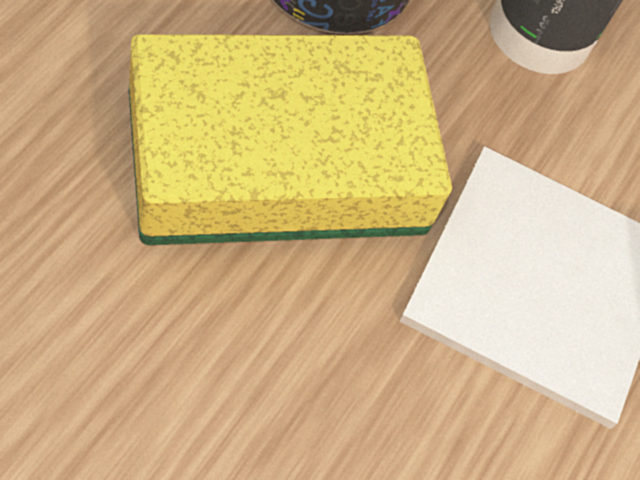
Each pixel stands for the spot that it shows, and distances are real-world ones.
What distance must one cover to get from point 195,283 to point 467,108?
136 mm

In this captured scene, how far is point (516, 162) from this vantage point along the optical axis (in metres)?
0.431

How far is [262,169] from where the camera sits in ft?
1.236

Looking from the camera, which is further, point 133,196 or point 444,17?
point 444,17

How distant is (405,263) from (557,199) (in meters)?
0.067

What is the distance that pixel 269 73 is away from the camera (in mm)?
397

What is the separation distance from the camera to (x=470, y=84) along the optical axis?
45.3 centimetres

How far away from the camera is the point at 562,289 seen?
0.407 meters

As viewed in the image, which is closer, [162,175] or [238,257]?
[162,175]

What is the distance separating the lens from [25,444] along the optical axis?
350 mm

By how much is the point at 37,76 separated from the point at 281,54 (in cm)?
9.3

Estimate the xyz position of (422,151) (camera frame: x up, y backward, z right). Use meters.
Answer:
(0.031, -0.392, 0.036)

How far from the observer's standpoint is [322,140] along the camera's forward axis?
387 mm

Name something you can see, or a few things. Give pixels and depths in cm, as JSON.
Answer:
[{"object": "sponge", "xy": [283, 138], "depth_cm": 38.4}]

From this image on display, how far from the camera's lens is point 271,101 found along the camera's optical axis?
1.282 feet

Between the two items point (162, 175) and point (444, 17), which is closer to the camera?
point (162, 175)

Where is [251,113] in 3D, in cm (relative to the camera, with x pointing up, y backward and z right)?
(4.4, -38.7, -2.4)

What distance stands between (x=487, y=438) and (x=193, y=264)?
118 mm
